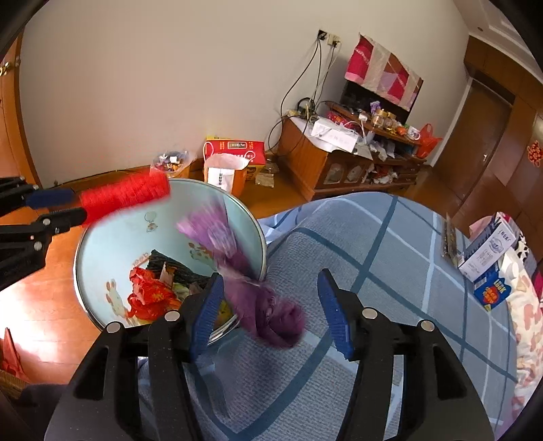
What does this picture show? Black robot grippers are handling red and purple cloth items around a round, pale tub on a bed, with a cluttered wooden cabinet and cardboard boxes in the background.
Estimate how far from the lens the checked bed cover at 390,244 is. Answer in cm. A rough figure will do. Roughly 26 cm from the viewpoint.
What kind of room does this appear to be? A bedroom
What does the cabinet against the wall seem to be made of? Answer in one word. Wood
